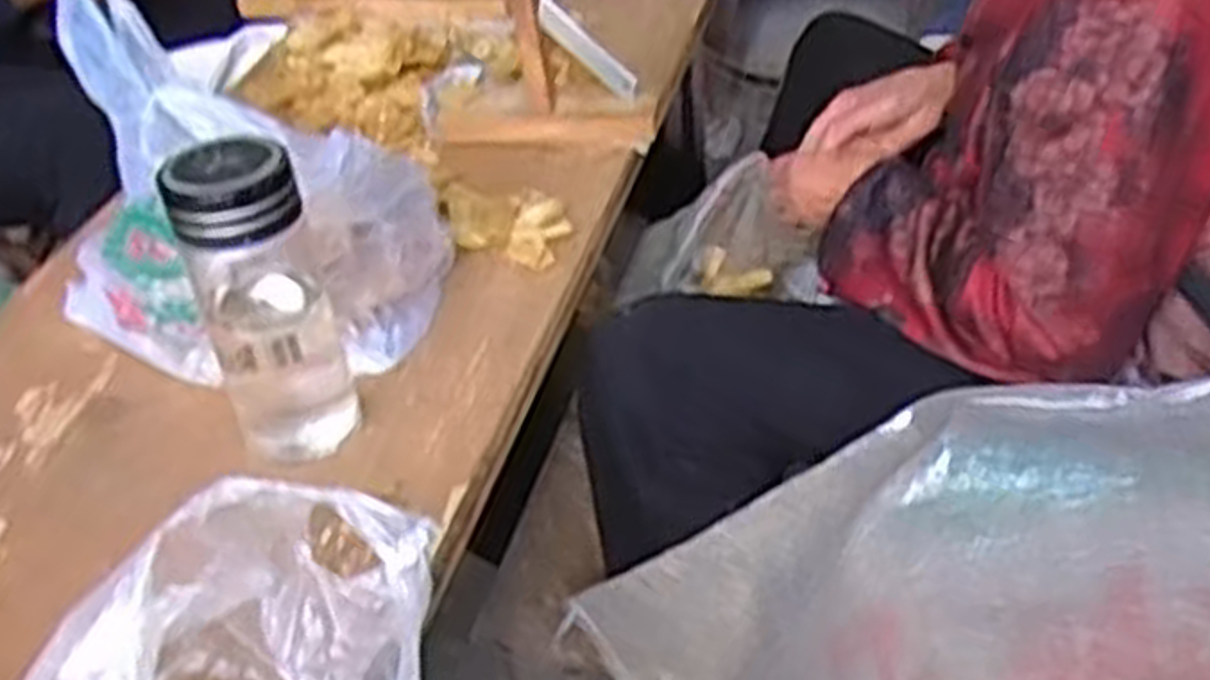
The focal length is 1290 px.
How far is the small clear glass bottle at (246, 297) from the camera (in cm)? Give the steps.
Endpoints: (214, 138), (306, 460)
Real span ≈ 18.5 cm
Apparent span = sqrt((306 - 214)^2 + (460 - 138)^2) = 335 px
Distance = focal length * real span / apparent span = 1290 * 18.5 / 335 = 71.2 cm
